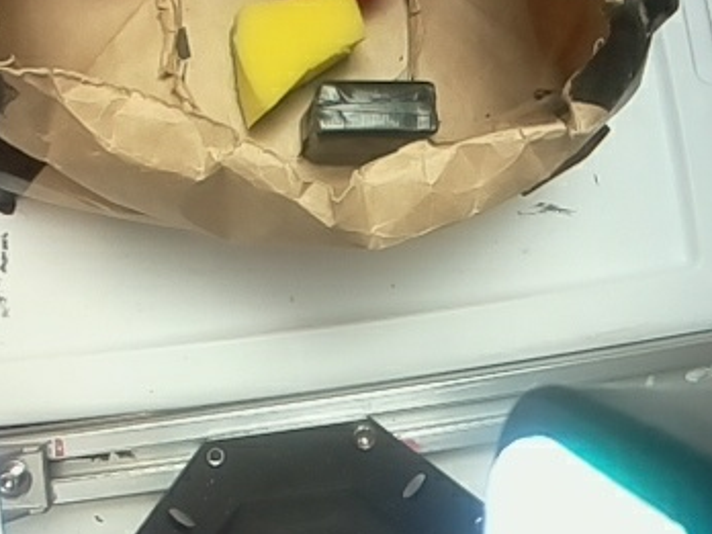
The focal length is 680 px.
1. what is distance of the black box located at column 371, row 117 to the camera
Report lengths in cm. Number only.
26.0
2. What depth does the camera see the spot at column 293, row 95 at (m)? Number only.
0.291
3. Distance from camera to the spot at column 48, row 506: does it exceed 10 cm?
Yes
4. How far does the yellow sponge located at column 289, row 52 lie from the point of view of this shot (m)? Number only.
0.266
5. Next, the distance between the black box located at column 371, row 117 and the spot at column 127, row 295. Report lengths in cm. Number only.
12.4
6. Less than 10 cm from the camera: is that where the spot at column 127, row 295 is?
No
